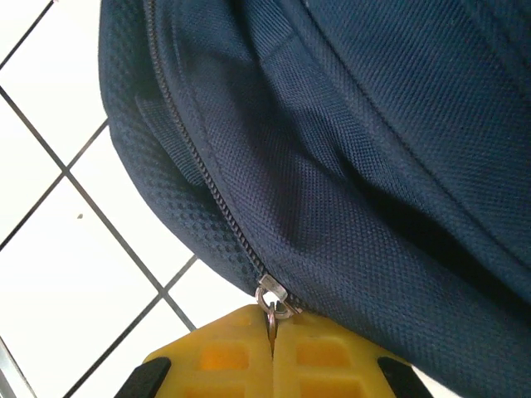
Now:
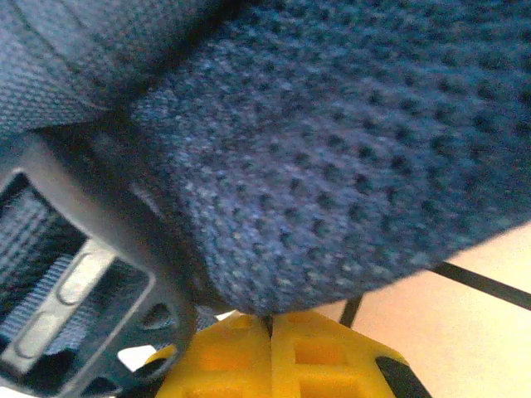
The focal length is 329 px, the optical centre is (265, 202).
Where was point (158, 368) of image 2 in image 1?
on the gripper
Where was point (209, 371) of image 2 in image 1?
on the gripper
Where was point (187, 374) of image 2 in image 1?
on the gripper
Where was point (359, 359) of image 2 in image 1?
on the gripper
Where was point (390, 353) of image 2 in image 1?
on the gripper
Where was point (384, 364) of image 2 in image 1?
on the gripper
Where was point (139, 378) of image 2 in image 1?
on the gripper
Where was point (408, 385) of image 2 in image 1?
on the gripper
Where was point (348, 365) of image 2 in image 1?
on the gripper
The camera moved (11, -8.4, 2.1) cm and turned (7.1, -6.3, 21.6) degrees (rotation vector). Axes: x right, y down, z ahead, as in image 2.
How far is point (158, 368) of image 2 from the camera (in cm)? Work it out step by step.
Same point in image 1: it moves with the camera, so can't triangulate
Estimated depth ≈ 5.8 cm
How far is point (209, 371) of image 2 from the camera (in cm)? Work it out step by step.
Same point in image 1: it moves with the camera, so can't triangulate
Estimated depth ≈ 5.9 cm
